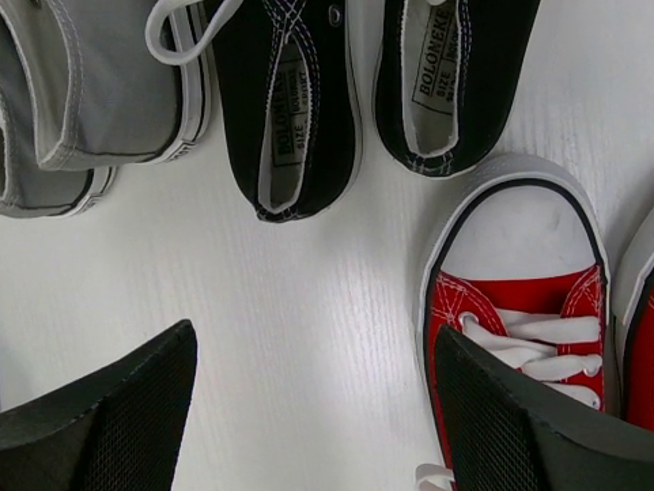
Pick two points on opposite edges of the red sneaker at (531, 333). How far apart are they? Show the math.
True span ≈ 8.3 cm
Edge pixels: (416, 333), (604, 333)
Apparent span = 604 - 416 = 188 px
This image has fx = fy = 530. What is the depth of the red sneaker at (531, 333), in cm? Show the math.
Distance from the camera = focal length × true span / apparent span = 530 × 8.3 / 188 = 23.4 cm
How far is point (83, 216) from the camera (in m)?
0.305
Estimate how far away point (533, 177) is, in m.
0.224
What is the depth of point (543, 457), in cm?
7.5
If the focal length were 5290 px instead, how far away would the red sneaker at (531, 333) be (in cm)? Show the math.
Distance from the camera = focal length × true span / apparent span = 5290 × 8.3 / 188 = 233.5 cm
